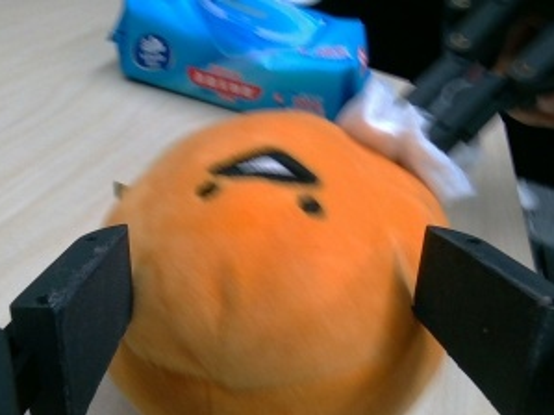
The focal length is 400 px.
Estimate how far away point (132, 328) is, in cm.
9.4
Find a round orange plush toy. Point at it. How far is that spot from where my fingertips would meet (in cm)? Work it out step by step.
Where the fingertips would meet: pixel (273, 249), depth ≈ 11.4 cm
Round orange plush toy: pixel (278, 352), depth ≈ 9.6 cm
Ahead = object depth - fingertip depth = 9.6 - 11.4 = -1.8 cm
Right of the fingertips ≈ 0.0 cm
Down from the fingertips ≈ 2.4 cm
Distance = √(ahead² + right² + down²) = √((-1.8)² + 0.0² + 2.4²) = 3.0 cm
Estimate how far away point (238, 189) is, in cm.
11.4
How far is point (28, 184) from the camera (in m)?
0.235
